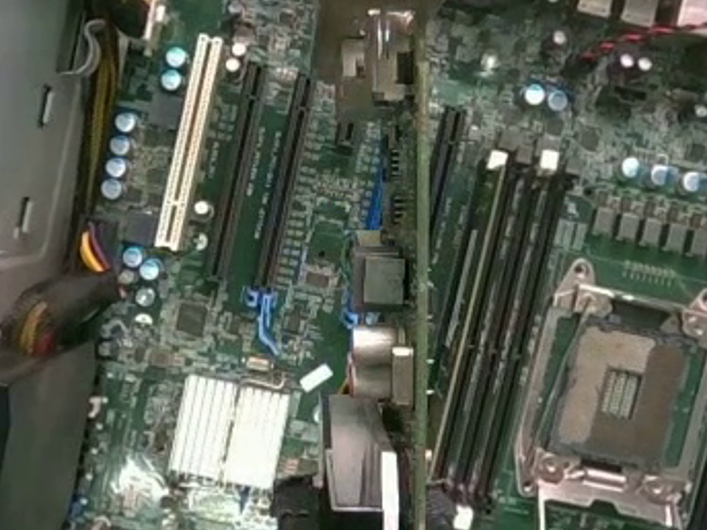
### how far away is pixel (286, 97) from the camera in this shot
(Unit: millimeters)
approximately 332mm

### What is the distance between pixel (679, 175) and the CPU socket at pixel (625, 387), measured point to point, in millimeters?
approximately 91mm

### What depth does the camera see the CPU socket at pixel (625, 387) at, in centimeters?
approximately 35cm

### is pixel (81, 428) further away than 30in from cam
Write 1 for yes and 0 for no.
0

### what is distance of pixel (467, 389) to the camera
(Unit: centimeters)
approximately 34cm

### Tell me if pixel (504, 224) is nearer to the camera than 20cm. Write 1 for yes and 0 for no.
0

